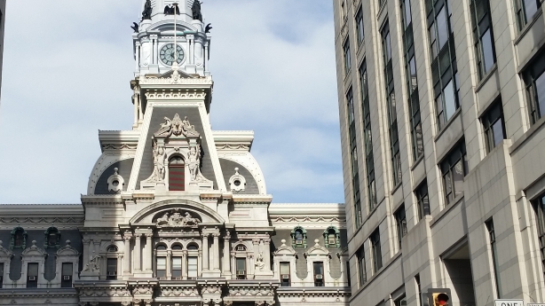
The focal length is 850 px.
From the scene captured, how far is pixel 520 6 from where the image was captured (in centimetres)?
3504

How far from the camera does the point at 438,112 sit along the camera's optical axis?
4450cm

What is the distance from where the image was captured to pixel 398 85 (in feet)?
167

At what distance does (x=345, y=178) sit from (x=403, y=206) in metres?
14.6

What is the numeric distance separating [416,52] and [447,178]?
7.83m

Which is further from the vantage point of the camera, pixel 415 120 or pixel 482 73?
pixel 415 120

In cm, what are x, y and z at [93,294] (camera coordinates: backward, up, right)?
(-7759, -1310, -1656)

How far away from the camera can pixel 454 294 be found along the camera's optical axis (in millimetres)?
42538

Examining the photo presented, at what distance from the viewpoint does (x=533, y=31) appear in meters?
33.3

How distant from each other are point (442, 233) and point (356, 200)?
779 inches

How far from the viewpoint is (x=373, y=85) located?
184 ft

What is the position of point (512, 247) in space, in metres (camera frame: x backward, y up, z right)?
(-33.88, -3.65, 9.23)

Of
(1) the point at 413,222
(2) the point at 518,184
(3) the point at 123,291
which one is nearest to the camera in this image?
(2) the point at 518,184

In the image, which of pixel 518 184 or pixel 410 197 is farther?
pixel 410 197

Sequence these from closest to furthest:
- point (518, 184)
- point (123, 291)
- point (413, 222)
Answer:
point (518, 184) → point (413, 222) → point (123, 291)

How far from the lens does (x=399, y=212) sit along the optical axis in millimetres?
51528

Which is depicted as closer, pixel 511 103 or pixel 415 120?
pixel 511 103

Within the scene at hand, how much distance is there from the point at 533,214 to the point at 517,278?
2.59 meters

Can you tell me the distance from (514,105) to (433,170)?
10.1m

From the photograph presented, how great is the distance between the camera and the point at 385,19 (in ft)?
181

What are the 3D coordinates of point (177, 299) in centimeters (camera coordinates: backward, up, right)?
(-7838, -1361, -877)

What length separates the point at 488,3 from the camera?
125ft

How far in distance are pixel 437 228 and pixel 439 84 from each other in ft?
23.8
